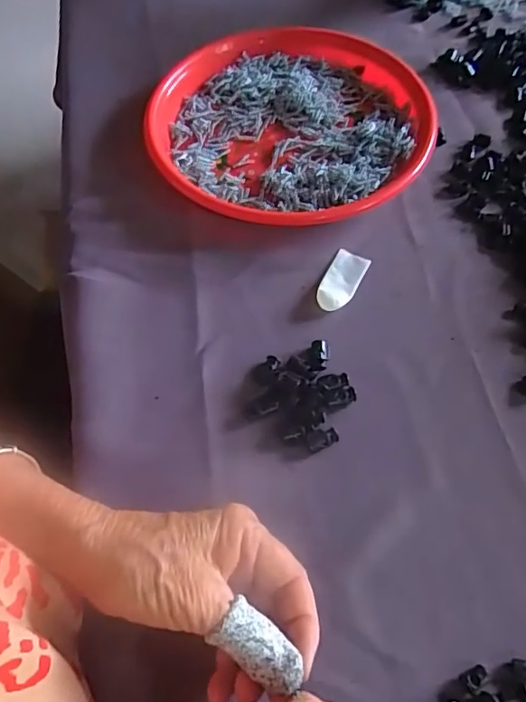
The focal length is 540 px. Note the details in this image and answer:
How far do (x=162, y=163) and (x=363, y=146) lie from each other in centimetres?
16.6

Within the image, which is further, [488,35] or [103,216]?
[488,35]

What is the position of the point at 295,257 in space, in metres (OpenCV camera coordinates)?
(0.025, -0.071, 0.410)

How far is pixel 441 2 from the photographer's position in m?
0.55

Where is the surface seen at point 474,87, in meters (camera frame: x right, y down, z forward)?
(0.194, -0.242, 0.492)

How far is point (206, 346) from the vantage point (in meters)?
0.38

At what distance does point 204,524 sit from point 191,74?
41.5 cm

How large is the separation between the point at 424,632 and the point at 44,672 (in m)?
0.19

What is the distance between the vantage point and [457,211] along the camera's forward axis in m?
0.43

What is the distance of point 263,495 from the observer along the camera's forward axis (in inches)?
12.95

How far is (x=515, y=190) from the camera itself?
42.8cm

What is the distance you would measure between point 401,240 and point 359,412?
5.81 inches

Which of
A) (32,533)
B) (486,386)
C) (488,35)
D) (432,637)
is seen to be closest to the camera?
(32,533)

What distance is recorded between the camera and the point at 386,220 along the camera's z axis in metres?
0.42

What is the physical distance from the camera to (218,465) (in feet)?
1.11

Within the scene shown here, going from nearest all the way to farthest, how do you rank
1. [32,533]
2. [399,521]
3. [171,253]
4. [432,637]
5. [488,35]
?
[32,533], [432,637], [399,521], [171,253], [488,35]

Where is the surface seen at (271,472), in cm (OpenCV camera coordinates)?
(0.5, 7.6, 33.4)

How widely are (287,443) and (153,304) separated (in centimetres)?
14.6

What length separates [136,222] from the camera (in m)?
0.43

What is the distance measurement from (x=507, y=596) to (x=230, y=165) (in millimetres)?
373

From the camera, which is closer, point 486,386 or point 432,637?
point 432,637

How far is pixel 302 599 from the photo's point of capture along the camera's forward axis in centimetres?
26.1
